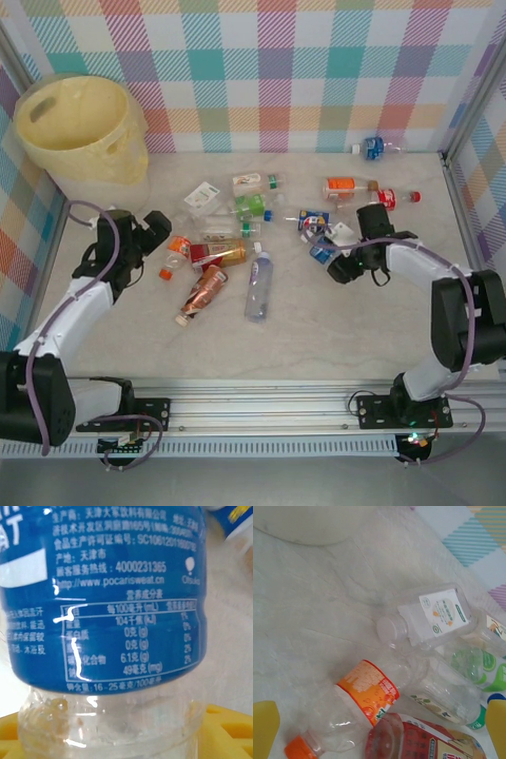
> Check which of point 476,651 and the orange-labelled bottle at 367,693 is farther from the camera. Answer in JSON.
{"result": "point 476,651"}
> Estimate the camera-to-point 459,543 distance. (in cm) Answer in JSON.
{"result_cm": 43.7}
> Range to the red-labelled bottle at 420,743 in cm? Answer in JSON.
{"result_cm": 20.0}
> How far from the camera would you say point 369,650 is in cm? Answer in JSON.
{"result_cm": 27.4}
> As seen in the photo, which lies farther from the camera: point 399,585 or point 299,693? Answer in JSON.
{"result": "point 399,585"}
